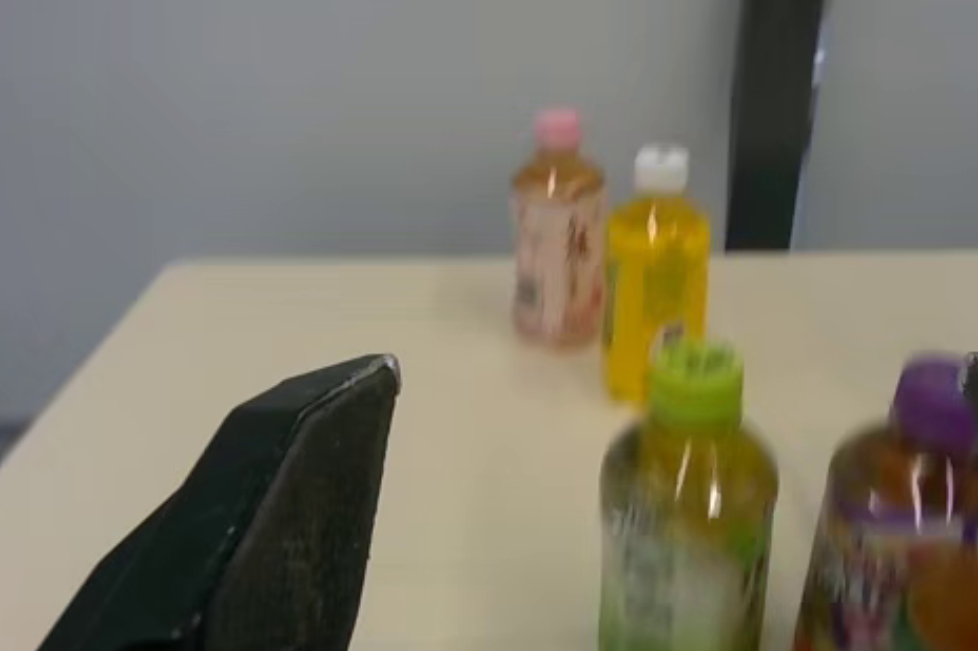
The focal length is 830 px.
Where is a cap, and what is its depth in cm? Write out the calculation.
Position in the image: (662, 163)
Edges: (635, 169), (688, 169)
Size in the image = 688 - 635 = 53 px
Actual size ~ 2.8 cm
Depth = focal length * actual size / size in the image = 830 * 2.8 / 53 = 43.8 cm
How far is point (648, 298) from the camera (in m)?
0.46
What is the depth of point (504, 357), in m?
0.55
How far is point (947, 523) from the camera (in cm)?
26.1
